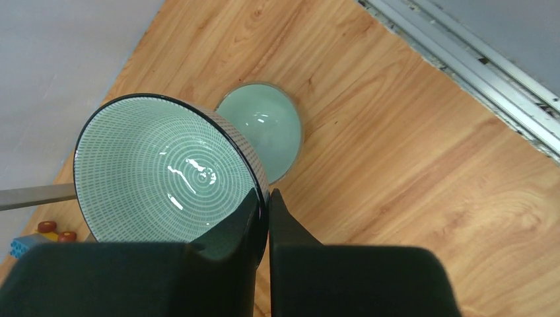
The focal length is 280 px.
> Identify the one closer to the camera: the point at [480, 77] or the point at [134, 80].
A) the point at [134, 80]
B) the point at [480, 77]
B
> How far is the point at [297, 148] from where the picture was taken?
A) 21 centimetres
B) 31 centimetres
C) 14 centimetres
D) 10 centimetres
B
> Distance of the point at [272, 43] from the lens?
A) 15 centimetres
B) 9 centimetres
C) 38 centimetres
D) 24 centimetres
C
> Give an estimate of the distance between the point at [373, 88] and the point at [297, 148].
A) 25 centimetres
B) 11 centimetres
B
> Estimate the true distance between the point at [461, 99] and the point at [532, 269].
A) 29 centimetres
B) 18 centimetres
B
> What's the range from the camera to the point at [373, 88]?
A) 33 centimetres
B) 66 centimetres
A
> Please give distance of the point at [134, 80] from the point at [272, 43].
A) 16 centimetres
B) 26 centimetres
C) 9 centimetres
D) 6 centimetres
B
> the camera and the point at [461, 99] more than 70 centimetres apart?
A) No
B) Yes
A
